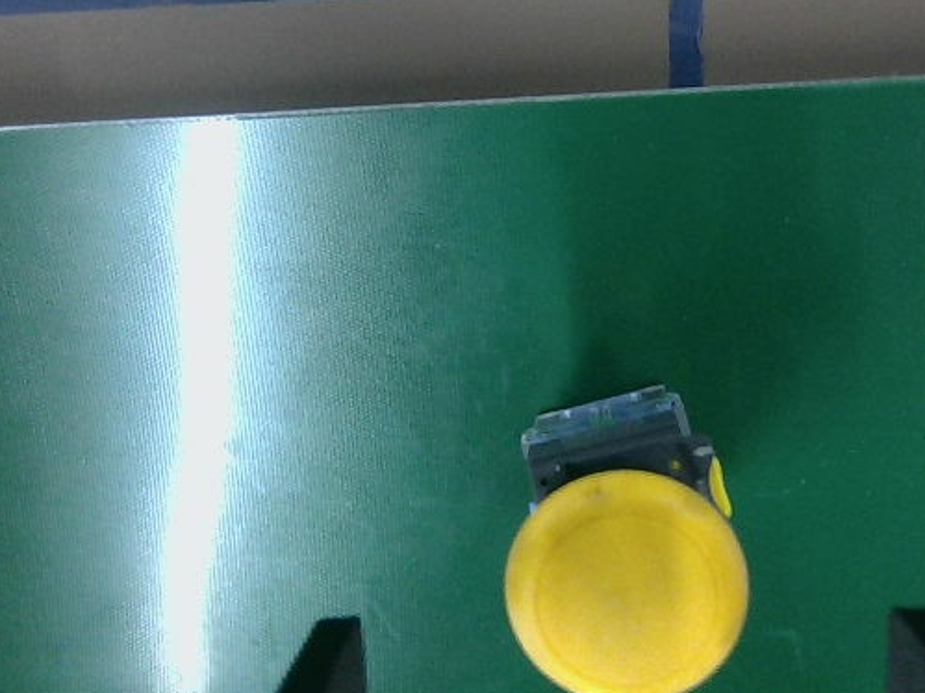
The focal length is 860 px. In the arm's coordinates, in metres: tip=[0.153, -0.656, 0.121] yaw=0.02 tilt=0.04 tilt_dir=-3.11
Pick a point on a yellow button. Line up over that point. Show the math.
Yellow button: at (629, 580)
Where the gripper would land: (619, 631)
Offset right in the picture ≈ 0.001 m
Offset up in the picture ≈ 0.014 m
Picture right, in the arm's axes = (cos(yaw), sin(yaw)) = (cos(0.02), sin(0.02)) = (1.000, 0.020)
Picture up, in the arm's axes = (-sin(yaw), cos(yaw)) = (-0.020, 1.000)
Move = offset right × picture right + offset up × picture up = 0.001 × (1.000, 0.020) + 0.014 × (-0.020, 1.000) = (0.001, 0.014) m
New position = tip + move = (0.153, -0.656) + (0.001, 0.014) = (0.154, -0.642) m
Length of the move = √(0.001² + 0.014²) = 0.014 m
Lined up to begin with (within 0.02 m)? 0.014 < 0.02, so yes
